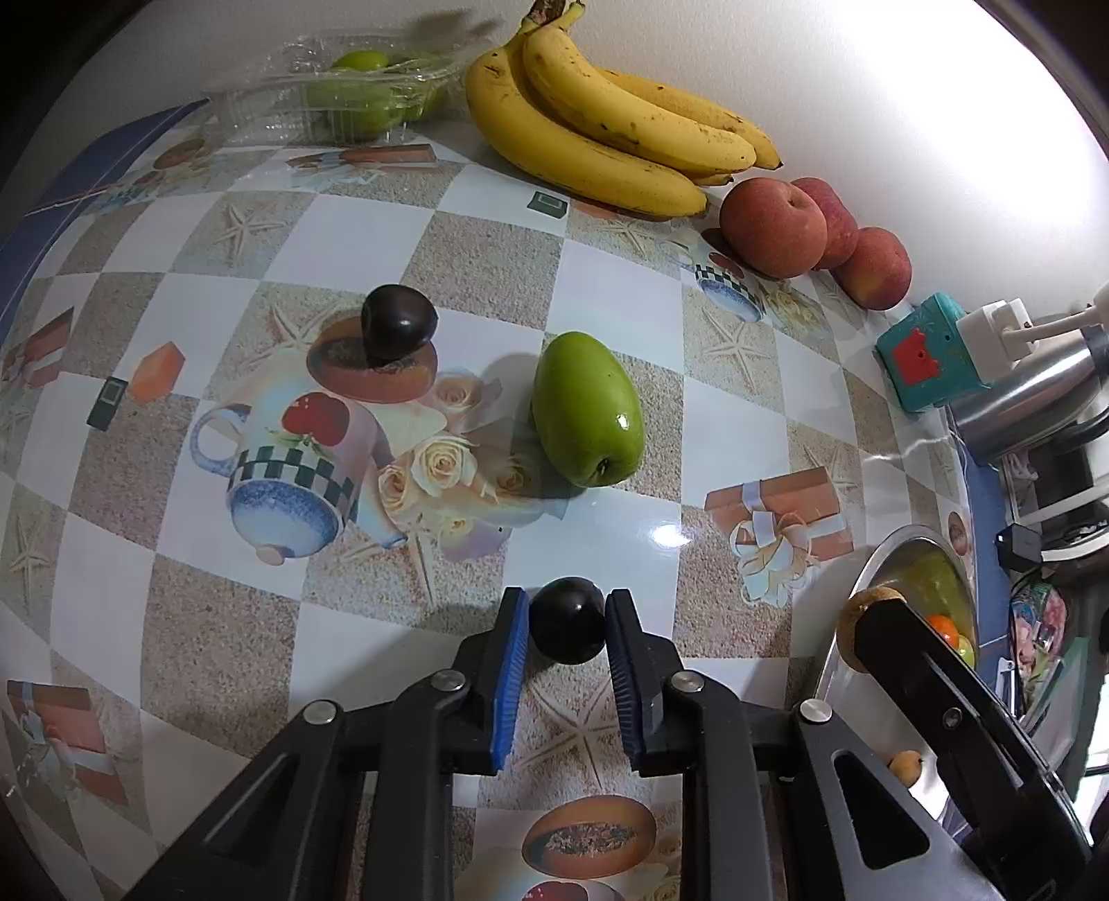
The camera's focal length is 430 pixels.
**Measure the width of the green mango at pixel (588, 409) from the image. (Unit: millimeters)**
36

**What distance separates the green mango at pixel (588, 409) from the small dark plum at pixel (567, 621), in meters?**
0.064

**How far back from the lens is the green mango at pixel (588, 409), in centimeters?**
13.0

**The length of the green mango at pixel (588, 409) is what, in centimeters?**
5.5

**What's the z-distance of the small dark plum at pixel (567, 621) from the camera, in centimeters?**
12.0

